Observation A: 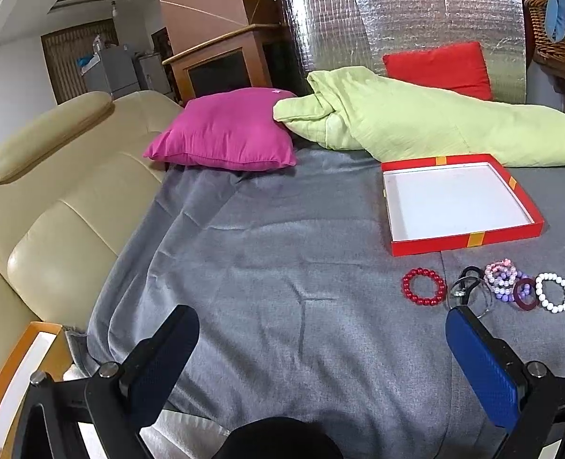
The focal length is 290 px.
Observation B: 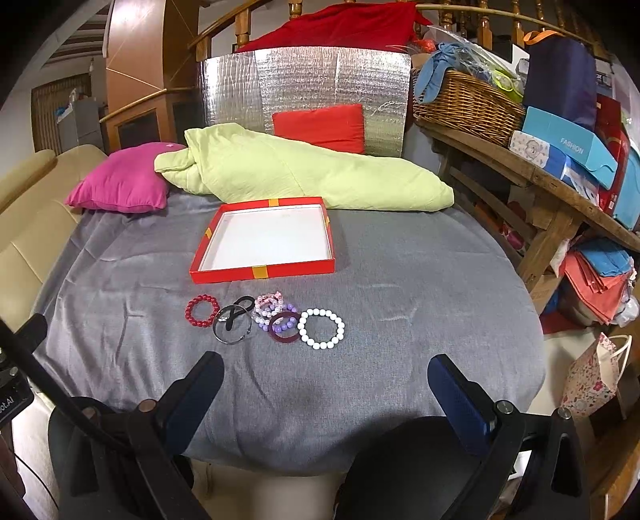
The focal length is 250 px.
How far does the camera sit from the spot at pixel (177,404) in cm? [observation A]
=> Estimated at 34.3 cm.
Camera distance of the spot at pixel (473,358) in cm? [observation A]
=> The camera is 7.6 cm from the spot at pixel (473,358).
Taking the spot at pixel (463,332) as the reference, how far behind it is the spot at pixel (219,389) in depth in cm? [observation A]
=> About 25.3 cm.
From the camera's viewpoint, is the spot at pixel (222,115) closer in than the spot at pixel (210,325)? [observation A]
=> No
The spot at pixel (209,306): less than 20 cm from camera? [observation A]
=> No
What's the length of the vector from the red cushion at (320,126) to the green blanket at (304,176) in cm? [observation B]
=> Straight line: 54.0 cm.
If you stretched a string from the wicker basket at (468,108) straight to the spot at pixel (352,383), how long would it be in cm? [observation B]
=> The distance is about 86.2 cm.
